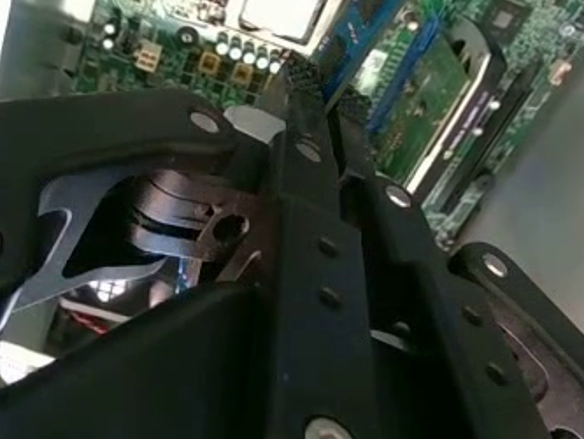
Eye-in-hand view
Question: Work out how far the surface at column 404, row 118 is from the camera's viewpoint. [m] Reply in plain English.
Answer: Along the camera's viewing axis, the surface at column 404, row 118 is 0.344 m out.

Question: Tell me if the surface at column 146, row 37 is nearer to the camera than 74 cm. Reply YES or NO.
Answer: YES.

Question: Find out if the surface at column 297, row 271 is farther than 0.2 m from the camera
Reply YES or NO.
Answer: NO.

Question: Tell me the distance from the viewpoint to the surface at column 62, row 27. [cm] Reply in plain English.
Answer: From where the picture was taken, the surface at column 62, row 27 is about 32.9 cm away.

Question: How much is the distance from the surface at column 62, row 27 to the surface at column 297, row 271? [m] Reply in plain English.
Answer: The distance of the surface at column 62, row 27 from the surface at column 297, row 271 is about 0.285 m.

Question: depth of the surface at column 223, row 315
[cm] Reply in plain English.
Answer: From where the picture was taken, the surface at column 223, row 315 is about 8.4 cm away.

